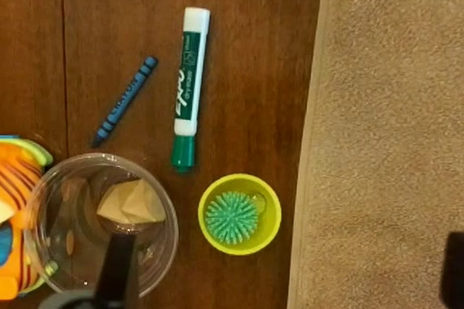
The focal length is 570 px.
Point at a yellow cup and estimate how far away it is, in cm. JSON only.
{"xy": [246, 183], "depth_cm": 40.8}
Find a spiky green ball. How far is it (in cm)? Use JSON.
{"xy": [229, 216], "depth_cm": 40.8}
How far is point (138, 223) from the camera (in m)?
0.419
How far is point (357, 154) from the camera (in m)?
0.423
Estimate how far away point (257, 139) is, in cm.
43.0
